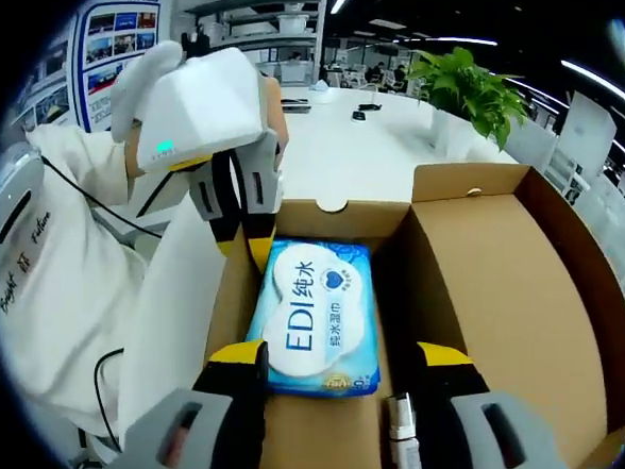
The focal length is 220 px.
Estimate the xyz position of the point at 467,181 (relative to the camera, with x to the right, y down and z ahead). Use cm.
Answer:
(14.7, -5.4, 17.4)

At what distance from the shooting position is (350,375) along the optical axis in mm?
128

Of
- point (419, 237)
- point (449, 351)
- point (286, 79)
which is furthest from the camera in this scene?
point (286, 79)

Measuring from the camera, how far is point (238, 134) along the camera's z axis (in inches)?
3.56

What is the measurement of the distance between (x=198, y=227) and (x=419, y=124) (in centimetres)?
88.3

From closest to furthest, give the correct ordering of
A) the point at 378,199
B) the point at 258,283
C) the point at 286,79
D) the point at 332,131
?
1. the point at 258,283
2. the point at 378,199
3. the point at 332,131
4. the point at 286,79

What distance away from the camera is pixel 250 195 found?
0.541 feet

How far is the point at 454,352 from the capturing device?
0.08 metres

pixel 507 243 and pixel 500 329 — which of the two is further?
pixel 507 243

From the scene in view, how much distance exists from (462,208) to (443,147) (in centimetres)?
48.8

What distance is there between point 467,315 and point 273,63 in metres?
2.46

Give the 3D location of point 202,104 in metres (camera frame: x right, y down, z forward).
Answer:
(-0.048, -0.055, 0.075)

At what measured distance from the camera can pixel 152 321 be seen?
0.643 feet

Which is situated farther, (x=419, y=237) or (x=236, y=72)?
(x=419, y=237)

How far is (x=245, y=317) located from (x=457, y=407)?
0.16 metres

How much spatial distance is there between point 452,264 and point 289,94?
131.1 cm

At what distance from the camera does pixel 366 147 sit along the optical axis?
0.52m

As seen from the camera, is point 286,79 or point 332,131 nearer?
point 332,131

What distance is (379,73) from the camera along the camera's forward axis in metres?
4.28

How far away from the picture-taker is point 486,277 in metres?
0.12

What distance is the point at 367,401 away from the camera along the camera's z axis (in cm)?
14.8

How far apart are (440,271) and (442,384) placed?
96 millimetres

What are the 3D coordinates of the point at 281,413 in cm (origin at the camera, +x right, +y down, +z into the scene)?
(-3.0, 14.9, 14.2)
